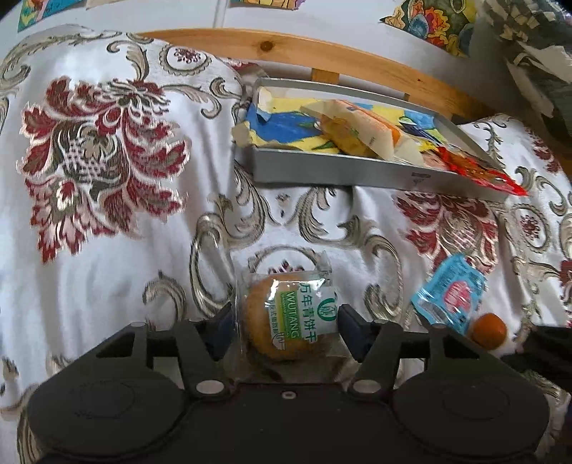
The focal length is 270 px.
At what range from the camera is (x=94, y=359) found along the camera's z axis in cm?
5.8

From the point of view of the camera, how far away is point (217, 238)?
0.598 feet

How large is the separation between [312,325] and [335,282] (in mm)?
54

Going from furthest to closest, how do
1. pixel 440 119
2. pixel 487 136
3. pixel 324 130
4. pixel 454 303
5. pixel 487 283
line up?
pixel 440 119
pixel 487 136
pixel 324 130
pixel 487 283
pixel 454 303

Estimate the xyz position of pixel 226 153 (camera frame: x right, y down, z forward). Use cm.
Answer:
(-5.6, -8.3, 22.4)

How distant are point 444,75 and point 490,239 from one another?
1.408 feet

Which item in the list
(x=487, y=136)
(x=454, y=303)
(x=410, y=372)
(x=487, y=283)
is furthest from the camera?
(x=487, y=136)

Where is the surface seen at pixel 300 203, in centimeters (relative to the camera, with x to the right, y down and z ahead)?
(1.1, -4.0, 24.9)

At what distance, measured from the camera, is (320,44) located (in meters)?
0.340

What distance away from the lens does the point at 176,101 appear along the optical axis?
206mm

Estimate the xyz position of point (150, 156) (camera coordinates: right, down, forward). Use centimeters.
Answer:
(-10.5, -6.8, 17.5)

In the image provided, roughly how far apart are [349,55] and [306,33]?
0.100 meters

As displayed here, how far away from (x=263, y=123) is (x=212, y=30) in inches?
8.16

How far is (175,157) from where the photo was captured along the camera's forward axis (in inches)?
7.24

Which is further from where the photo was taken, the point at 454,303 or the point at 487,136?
the point at 487,136

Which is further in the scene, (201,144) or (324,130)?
(324,130)

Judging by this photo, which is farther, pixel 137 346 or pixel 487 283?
pixel 487 283

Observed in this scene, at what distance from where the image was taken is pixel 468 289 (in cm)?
20.7

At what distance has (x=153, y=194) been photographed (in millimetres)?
172

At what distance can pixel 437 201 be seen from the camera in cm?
25.3

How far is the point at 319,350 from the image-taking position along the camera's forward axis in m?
0.133

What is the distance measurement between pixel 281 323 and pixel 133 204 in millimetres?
126

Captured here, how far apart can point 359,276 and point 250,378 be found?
9.9cm
